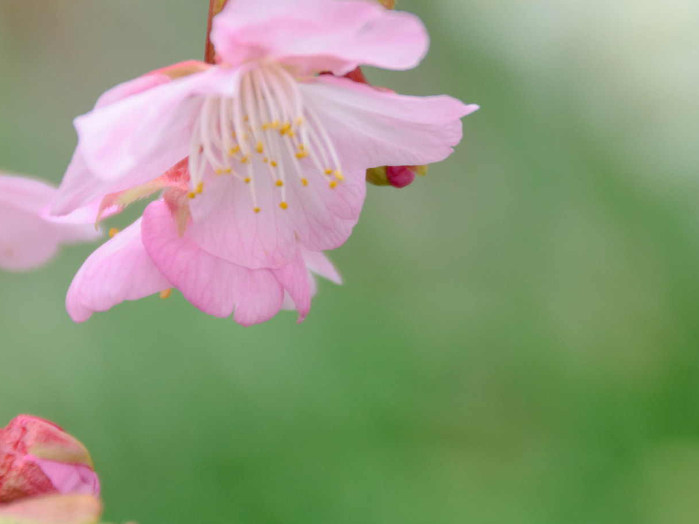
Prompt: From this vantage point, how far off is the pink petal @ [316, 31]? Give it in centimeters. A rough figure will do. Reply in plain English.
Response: In this image, the depth of the pink petal @ [316, 31] is roughly 7 cm.

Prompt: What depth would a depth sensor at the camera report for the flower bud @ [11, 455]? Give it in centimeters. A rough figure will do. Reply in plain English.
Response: Relative to the camera, the flower bud @ [11, 455] sits at a depth of 8 cm.

